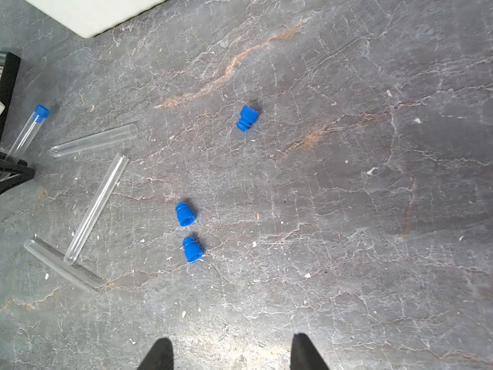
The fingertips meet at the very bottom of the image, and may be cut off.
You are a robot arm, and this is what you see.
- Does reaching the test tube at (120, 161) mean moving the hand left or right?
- Aligning the TCP with the test tube at (120, 161) requires a shift to the left.
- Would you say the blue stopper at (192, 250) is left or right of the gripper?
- To reach the blue stopper at (192, 250), the hand has to go left.
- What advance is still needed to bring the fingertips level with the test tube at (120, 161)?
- The along-axis distance from the fingertips to the test tube at (120, 161) works out to 25.2 centimeters.
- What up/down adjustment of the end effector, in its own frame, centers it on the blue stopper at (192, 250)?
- The gripper's vertical error to the blue stopper at (192, 250), expressed in its own frame, is 6.9 centimeters down.
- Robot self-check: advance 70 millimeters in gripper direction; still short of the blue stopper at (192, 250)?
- yes
